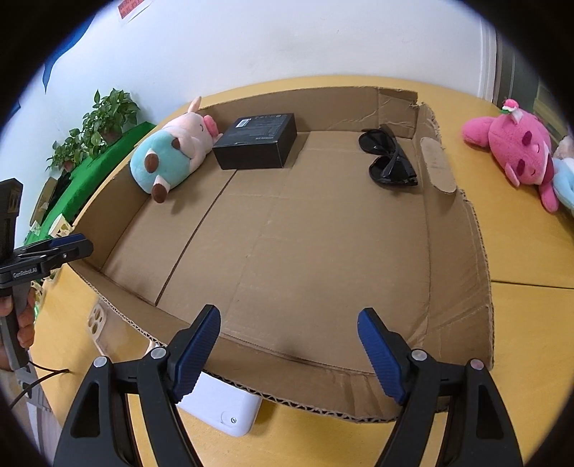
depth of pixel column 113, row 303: 14.4 centimeters
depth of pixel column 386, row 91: 23.6 centimeters
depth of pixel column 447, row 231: 14.1 centimeters
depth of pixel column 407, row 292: 16.1 centimeters
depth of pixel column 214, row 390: 13.0 centimeters
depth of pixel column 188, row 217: 27.0 centimeters
